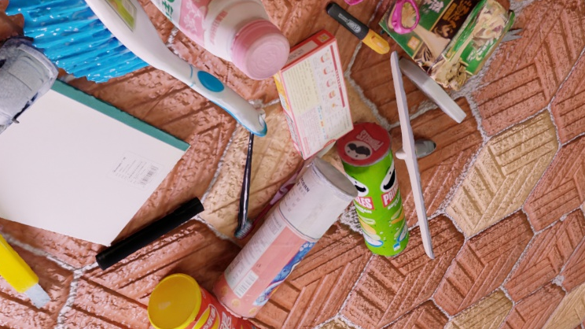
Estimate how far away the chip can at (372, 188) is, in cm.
100.3
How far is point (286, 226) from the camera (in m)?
0.873
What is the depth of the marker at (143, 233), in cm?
82.1
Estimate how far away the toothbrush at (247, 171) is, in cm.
86.4
